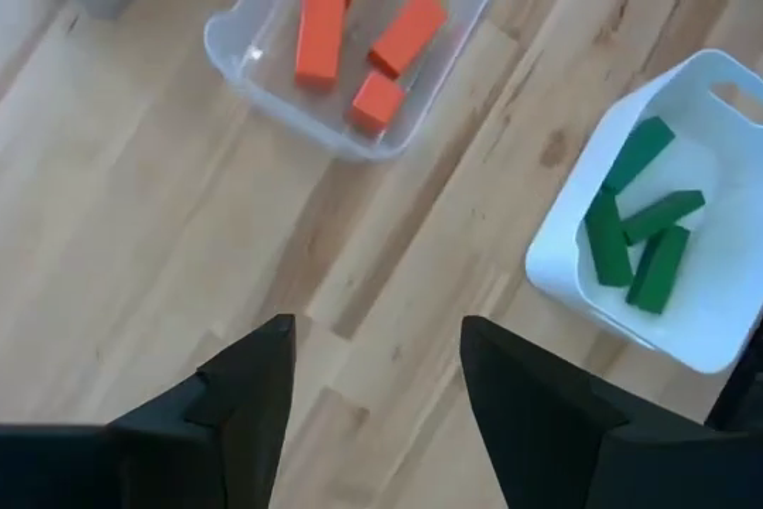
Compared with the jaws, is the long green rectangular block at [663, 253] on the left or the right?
right

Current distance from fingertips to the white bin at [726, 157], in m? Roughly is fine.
0.42 m

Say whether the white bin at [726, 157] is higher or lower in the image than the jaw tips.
higher

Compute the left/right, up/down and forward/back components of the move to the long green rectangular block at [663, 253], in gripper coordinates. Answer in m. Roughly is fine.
0.25 m right, then 0.07 m down, then 0.26 m forward

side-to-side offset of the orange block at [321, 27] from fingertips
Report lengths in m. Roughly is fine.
0.03 m left

